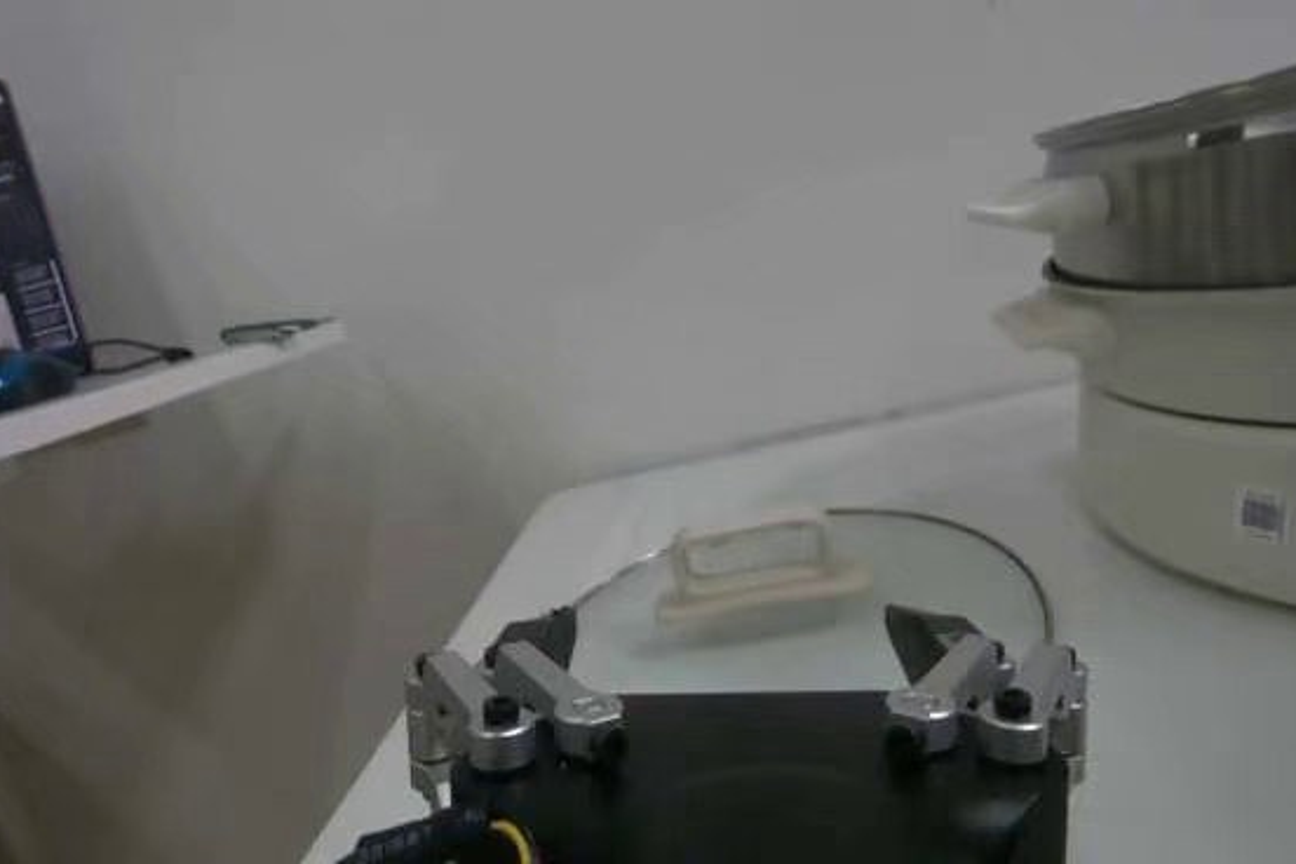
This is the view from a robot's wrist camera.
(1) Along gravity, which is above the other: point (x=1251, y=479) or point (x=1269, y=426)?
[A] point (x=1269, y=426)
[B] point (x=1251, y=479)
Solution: [A] point (x=1269, y=426)
